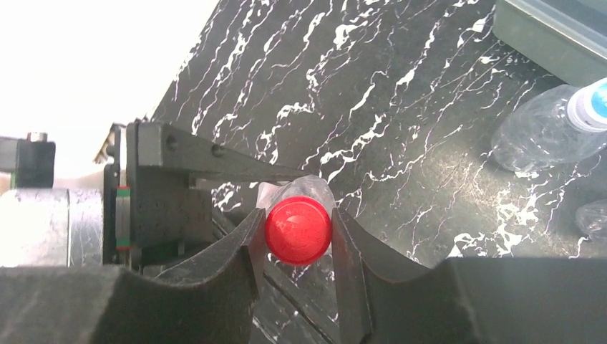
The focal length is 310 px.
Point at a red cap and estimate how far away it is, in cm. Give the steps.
Location: (298, 222)
Opposite edges: (298, 196), (298, 264)
Span in the image = 264 - 196 = 68 px
Real span ≈ 3.1 cm
Depth = focal length × real span / span in the image = 310 × 3.1 / 68 = 14.1 cm
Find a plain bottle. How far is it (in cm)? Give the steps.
Location: (550, 134)
Opposite edges: (543, 92), (560, 162)
Span in the image = √((560 - 543)² + (162 - 92)²) = 72 px
Real span ≈ 5.9 cm
Depth = focal length × real span / span in the image = 310 × 5.9 / 72 = 25.4 cm
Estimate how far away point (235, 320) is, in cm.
7.7
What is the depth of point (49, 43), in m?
0.479
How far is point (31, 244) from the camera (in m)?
0.087
